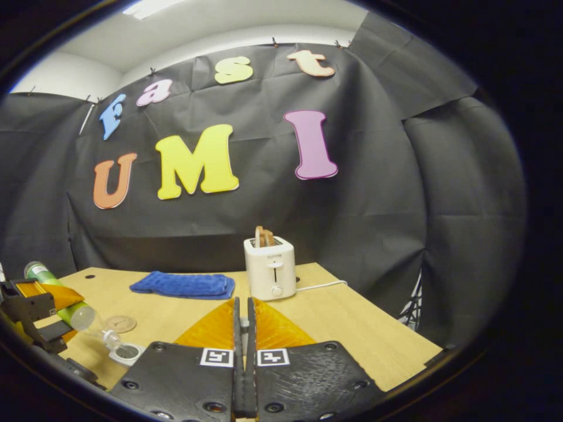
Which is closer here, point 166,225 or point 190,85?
point 166,225

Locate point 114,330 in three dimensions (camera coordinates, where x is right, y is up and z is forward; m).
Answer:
(-0.343, -0.303, 0.200)

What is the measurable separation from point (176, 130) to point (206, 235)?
54.3 centimetres

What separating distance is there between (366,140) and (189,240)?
0.795 metres

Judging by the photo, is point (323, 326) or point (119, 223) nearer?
point (323, 326)

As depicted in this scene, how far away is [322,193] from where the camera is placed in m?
0.651

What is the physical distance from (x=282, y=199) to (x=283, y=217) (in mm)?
73

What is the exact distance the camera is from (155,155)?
0.650m

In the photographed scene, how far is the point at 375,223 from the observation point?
631mm

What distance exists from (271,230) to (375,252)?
1.321 ft

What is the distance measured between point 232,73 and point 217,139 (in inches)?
18.86

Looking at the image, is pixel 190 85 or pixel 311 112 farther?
pixel 190 85

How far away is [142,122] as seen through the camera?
655mm

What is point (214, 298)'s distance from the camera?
1.467ft

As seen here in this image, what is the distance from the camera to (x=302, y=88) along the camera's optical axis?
0.659 meters

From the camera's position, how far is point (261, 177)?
0.650 m

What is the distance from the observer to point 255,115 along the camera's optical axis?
0.669 metres

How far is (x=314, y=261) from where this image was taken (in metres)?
0.712

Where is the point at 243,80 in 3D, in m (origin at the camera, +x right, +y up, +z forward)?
(-0.140, 0.716, 0.689)

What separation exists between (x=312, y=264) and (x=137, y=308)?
0.629 m

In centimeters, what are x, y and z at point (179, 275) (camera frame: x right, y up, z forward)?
(-35.8, -26.7, 56.4)
